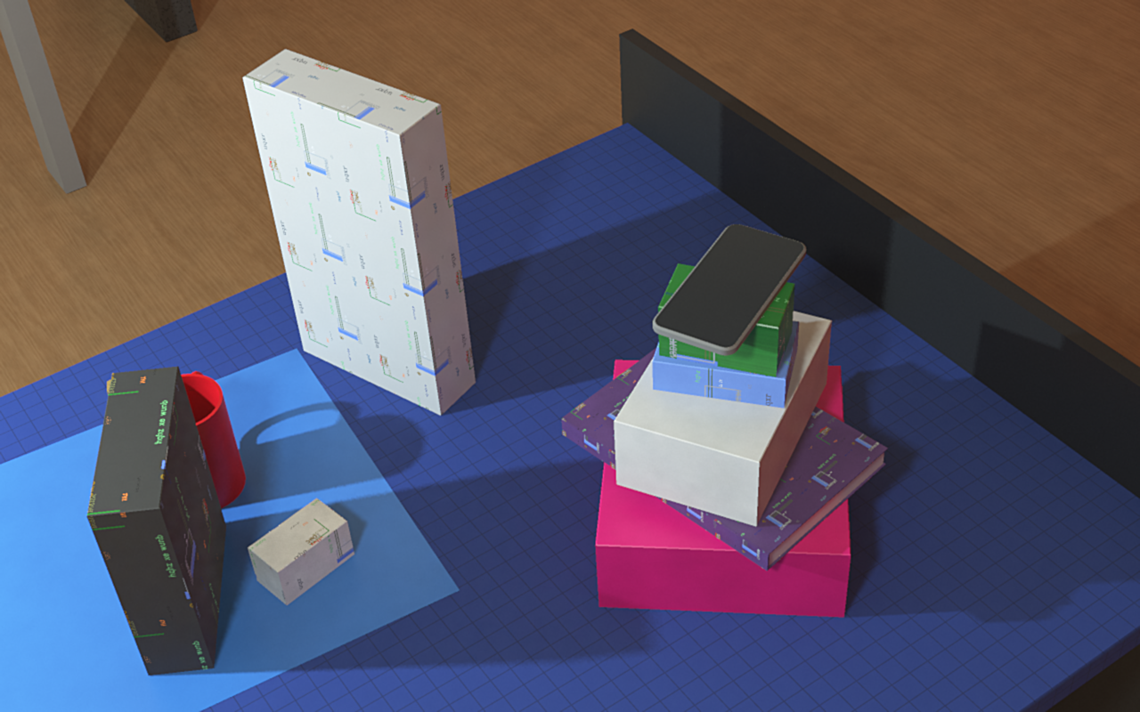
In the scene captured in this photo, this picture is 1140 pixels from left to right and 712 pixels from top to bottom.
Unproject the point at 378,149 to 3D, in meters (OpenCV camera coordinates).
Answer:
(-0.166, -0.180, 1.344)

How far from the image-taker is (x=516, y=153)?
295.8 cm

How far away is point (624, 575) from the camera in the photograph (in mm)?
1319

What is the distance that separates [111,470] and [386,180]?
13.71 inches

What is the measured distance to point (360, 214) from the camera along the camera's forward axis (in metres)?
1.418

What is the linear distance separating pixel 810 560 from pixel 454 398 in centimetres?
43.2

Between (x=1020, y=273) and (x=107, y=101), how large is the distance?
6.041 ft

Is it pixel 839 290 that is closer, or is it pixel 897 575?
pixel 897 575

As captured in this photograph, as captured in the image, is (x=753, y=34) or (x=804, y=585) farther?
(x=753, y=34)

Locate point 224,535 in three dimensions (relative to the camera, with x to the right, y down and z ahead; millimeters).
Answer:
(-320, 166, 1431)

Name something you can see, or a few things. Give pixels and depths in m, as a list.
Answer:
- box (159, 521): 1.195 m

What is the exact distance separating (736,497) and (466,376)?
391 millimetres

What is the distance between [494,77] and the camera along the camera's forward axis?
10.377 ft

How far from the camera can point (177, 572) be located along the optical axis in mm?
1237

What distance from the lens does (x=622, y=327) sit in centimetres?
162.5

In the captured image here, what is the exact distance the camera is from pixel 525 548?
1.406m

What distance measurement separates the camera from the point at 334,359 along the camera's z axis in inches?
62.87

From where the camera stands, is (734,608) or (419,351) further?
(419,351)
